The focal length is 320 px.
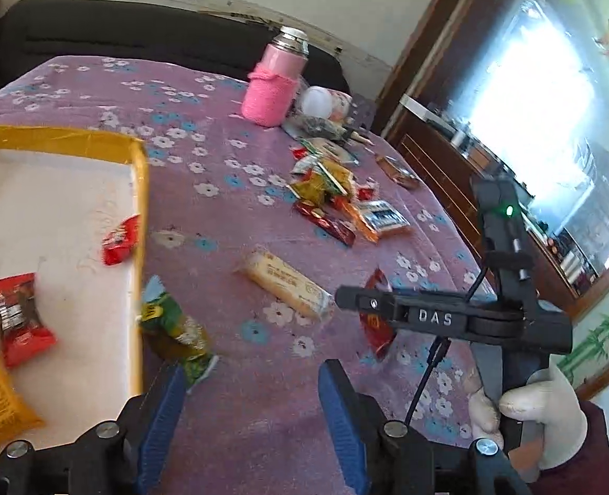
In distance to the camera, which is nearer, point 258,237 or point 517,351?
point 517,351

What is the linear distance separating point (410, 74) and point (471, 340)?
1.822 m

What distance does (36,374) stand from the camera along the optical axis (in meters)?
0.125

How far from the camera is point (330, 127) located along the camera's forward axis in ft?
1.983

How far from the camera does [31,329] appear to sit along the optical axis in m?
0.133

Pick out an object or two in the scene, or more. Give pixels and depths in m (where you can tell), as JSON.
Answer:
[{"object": "red packet", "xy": [377, 325]}, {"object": "green packet", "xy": [175, 330], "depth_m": 0.155}, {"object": "yellow box", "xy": [139, 185], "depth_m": 0.238}]

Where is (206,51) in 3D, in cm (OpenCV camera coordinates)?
(-40.8, -92.9, 126.1)

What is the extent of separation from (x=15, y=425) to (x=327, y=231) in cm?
34.9

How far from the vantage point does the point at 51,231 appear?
0.196 metres

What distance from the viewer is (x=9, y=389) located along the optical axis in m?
0.098

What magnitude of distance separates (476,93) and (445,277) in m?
1.500

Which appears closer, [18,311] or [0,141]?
[18,311]

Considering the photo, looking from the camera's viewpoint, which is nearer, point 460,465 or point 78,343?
point 460,465

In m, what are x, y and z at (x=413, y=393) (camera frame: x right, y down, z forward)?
(0.104, 0.128, 0.262)

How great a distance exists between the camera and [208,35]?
48.83 inches

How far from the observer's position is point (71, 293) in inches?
6.82

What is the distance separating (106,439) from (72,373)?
0.119 m

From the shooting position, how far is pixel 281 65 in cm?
47.6
